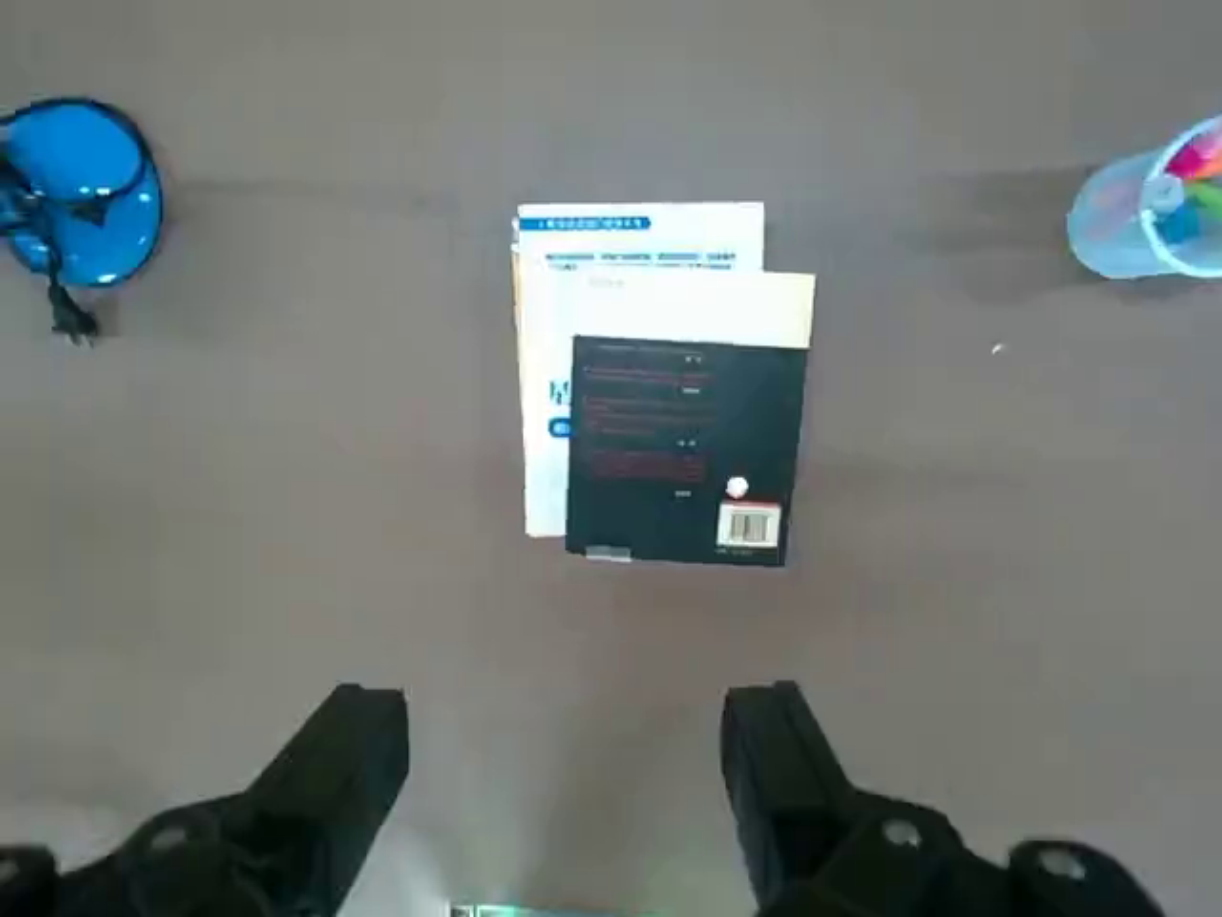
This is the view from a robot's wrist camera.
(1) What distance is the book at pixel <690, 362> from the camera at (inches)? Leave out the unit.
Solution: 20.0
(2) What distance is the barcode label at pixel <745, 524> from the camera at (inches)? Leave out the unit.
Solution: 20.8
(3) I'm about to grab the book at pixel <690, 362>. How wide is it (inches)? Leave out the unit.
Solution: 6.2
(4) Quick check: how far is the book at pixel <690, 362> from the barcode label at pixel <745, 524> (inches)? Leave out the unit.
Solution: 4.8
